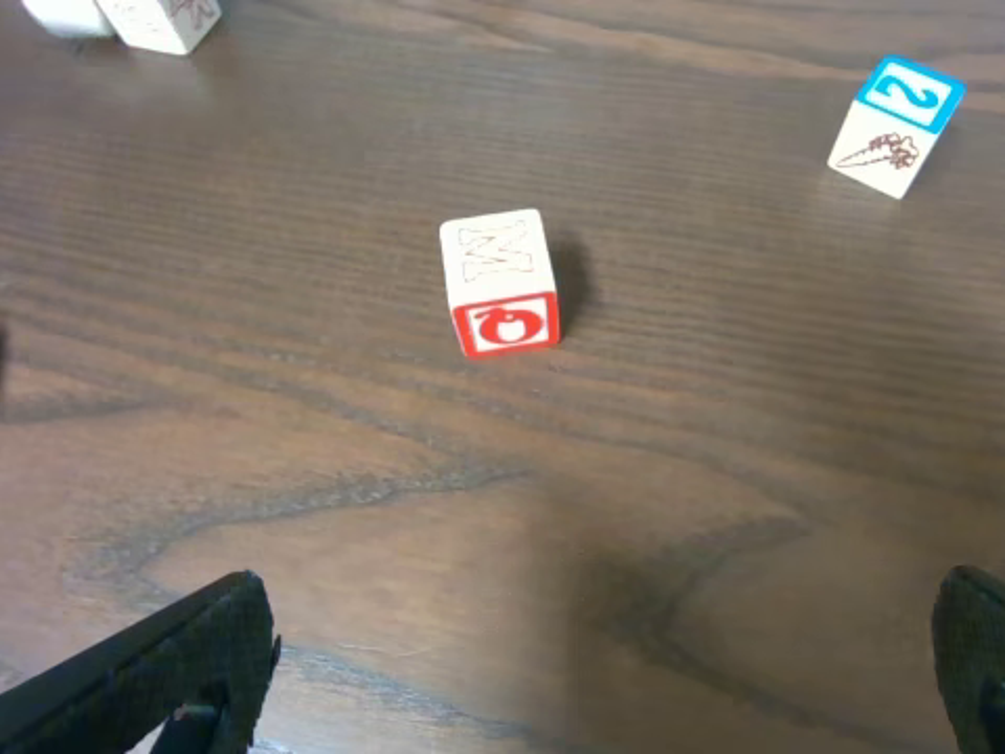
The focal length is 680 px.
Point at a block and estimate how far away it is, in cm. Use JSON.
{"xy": [907, 101], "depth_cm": 22.2}
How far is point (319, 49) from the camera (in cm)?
27.9
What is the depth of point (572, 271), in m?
0.227
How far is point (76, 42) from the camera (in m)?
0.280
